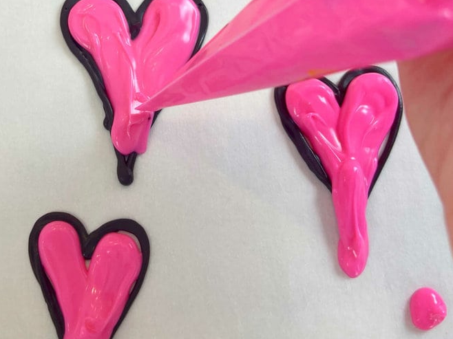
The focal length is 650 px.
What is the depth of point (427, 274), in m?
0.104
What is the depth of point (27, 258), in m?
0.102
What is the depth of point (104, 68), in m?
0.108
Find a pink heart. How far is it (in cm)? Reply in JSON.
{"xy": [345, 145], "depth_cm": 10.7}
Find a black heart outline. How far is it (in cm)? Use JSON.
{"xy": [135, 31], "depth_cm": 11.1}
